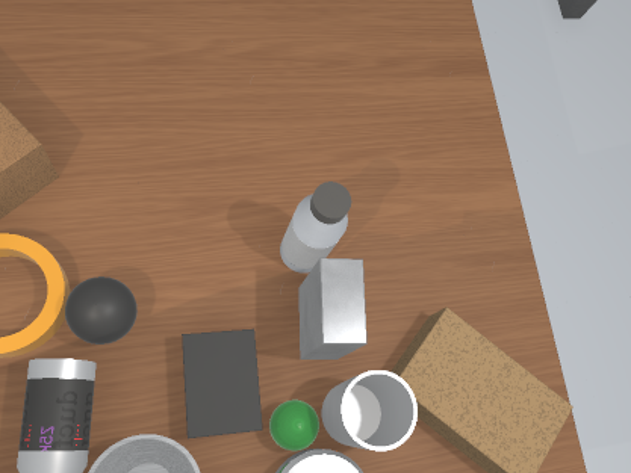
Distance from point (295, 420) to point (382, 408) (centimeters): 9.2
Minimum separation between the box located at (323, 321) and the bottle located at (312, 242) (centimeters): 1.5
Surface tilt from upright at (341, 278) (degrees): 90
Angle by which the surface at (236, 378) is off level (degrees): 0
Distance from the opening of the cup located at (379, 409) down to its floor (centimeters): 8.0
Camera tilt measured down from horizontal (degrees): 68
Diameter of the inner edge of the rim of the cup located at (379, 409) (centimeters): 5.6
